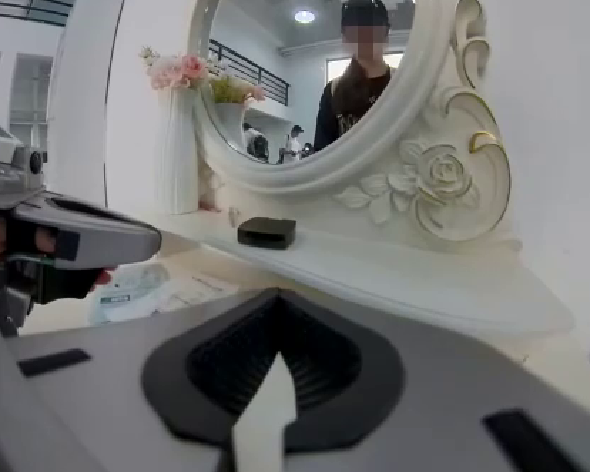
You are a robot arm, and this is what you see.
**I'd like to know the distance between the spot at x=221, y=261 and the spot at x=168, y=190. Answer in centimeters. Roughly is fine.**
approx. 16 cm

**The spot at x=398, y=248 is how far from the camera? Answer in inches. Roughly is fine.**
approx. 10 in

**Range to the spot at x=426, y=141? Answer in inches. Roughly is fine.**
approx. 9 in

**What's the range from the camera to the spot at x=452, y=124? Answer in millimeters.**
approx. 196 mm

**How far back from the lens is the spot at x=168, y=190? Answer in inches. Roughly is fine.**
approx. 14 in

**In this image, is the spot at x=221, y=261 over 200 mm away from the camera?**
yes

